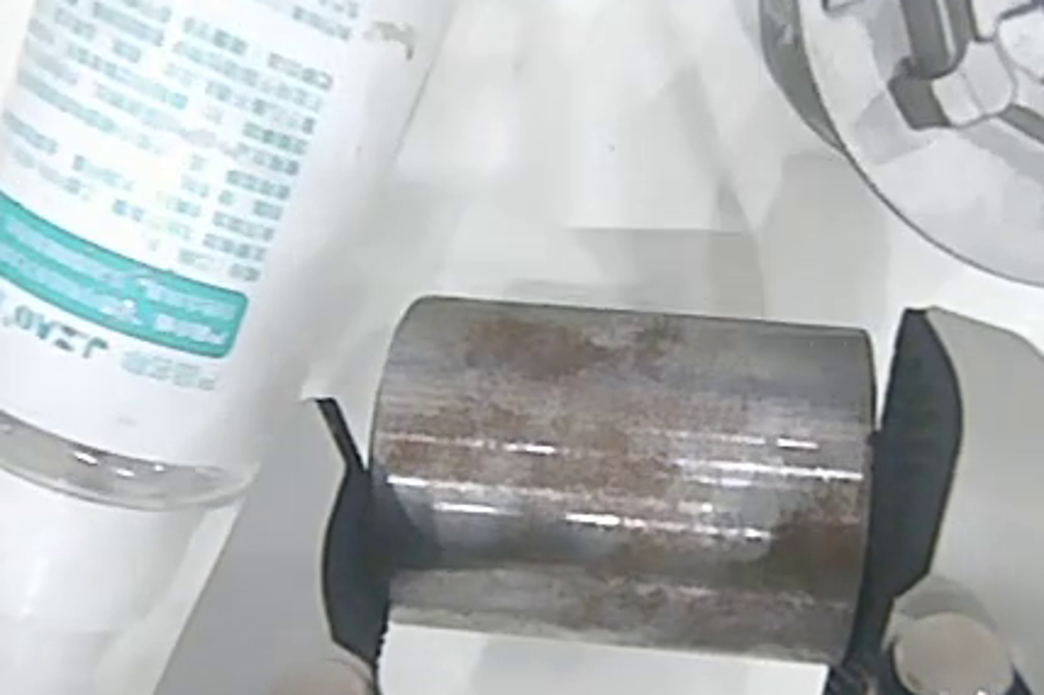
(1) Quick question, how long is the short metal cylinder located at (x=576, y=476)?
Solution: Approximately 46 mm
(2) How far does the short metal cylinder located at (x=576, y=476) lie from the point of view of this shot?
Solution: Approximately 111 mm
(3) How far should the jaws open to grab the short metal cylinder located at (x=576, y=476)?
Solution: Approximately 32 mm
